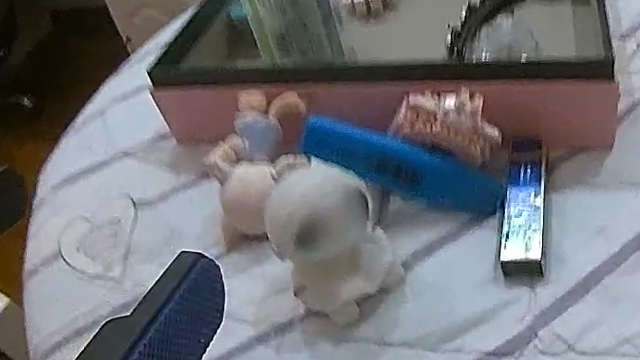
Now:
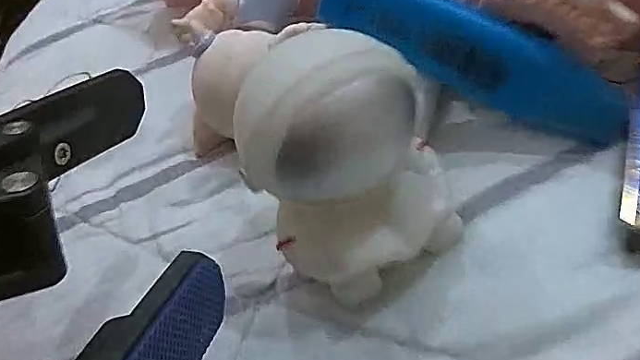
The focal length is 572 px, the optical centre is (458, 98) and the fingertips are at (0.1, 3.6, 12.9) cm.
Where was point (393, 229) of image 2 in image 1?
[362, 275]
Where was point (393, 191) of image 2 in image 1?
[359, 253]
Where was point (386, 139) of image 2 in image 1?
[353, 224]
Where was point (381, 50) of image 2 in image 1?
[345, 174]
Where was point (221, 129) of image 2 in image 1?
[247, 229]
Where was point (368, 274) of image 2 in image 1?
[350, 303]
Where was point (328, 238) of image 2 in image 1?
[324, 283]
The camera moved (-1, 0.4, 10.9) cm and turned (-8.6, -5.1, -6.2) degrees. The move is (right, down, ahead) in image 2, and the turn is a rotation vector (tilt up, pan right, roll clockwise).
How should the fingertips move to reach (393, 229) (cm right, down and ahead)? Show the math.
In image 1: (362, 275)
Lens distortion: too large to triangulate
Depth ~ 14.1 cm
Right of the camera = (x - centre x) * depth / focal length = (393 - 458) * 14.1 / 572 = -1.6 cm
Down from the camera = (y - centre y) * depth / focal length = (229 - 98) * 14.1 / 572 = 3.2 cm
From the fingertips = (right, down, depth) - fingertips = (-1.6, 3.2, 14.1) - (0.1, 3.6, 12.9) = (-1.7, -0.4, 1.2) cm
Between the fingers? maybe
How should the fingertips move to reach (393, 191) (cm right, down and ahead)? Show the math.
In image 1: (359, 253)
Lens distortion: too large to triangulate
Depth ~ 14.3 cm
Right of the camera = (x - centre x) * depth / focal length = (393 - 458) * 14.3 / 572 = -1.6 cm
Down from the camera = (y - centre y) * depth / focal length = (191 - 98) * 14.3 / 572 = 2.3 cm
From the fingertips = (right, down, depth) - fingertips = (-1.6, 2.3, 14.3) - (0.1, 3.6, 12.9) = (-1.7, -1.3, 1.4) cm
Between the fingers? no
